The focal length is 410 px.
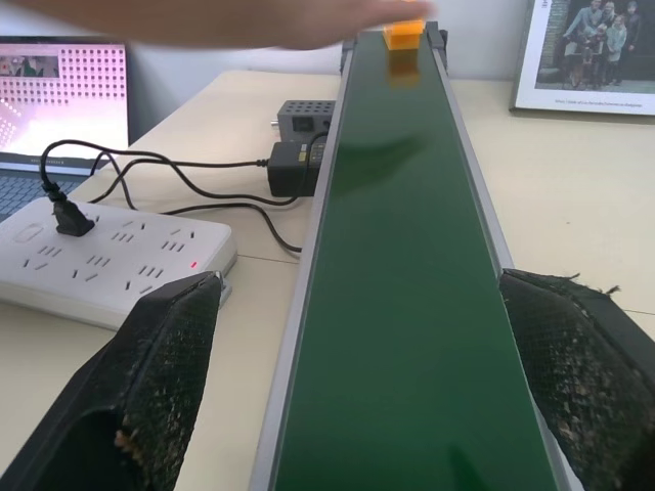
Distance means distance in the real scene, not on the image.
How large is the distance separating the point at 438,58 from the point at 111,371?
471mm

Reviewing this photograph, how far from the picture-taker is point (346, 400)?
0.469 feet

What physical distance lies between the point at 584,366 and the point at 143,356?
0.240 feet

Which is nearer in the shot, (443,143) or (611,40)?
(443,143)

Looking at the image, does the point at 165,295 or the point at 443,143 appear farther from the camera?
the point at 443,143

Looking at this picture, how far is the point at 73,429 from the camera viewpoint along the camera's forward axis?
0.179 ft

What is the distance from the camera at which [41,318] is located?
0.903 ft

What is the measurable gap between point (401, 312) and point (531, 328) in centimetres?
8.6

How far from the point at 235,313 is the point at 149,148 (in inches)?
11.89

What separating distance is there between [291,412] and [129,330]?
0.285ft

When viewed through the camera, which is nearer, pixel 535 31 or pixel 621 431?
pixel 621 431

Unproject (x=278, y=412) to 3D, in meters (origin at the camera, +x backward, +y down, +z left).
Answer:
(-0.141, 0.058, 0.017)

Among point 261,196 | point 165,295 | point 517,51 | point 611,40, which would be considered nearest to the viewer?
point 165,295

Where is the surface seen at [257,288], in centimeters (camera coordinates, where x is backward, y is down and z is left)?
(-29.4, 3.1, 5.1)

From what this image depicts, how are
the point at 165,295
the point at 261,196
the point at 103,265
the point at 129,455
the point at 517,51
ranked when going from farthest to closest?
the point at 517,51 → the point at 261,196 → the point at 103,265 → the point at 165,295 → the point at 129,455

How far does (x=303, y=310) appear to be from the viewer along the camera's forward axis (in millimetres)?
176

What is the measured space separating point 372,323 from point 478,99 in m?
0.46

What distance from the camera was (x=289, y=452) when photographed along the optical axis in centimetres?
13.1

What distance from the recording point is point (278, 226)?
346mm

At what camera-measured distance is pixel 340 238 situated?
21.2 cm

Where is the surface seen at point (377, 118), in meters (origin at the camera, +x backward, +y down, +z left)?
(-0.324, -0.103, -0.040)

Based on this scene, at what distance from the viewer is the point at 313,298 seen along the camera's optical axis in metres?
0.18

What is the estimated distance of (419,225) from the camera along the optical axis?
21.5cm
